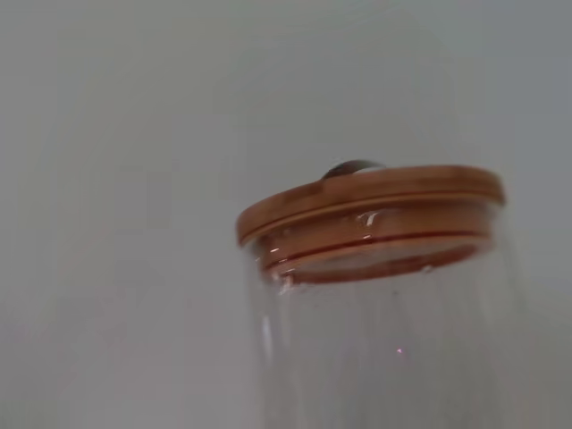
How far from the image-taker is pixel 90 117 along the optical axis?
25.74 inches

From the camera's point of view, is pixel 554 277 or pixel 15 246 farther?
pixel 15 246

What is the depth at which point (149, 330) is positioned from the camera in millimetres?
648

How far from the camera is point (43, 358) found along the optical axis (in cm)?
74.1

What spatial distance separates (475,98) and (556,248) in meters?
0.113

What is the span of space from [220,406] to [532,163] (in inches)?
16.04

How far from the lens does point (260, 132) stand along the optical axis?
1.487 feet

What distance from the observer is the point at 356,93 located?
0.412m

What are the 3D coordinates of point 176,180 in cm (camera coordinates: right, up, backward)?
(-12.9, 3.9, -60.5)

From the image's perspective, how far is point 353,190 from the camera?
0.824ft

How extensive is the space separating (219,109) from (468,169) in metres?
0.319

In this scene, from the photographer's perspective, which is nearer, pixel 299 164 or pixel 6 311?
pixel 299 164

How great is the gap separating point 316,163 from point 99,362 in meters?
0.434

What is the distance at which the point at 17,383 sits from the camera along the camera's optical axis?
2.532 feet

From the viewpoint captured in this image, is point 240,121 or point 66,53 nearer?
point 240,121

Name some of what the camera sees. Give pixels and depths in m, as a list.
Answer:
- wooden lid (368, 197): 0.249 m

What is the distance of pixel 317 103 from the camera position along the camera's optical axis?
1.400 ft

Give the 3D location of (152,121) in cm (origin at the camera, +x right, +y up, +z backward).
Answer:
(-15.8, 10.8, -61.6)
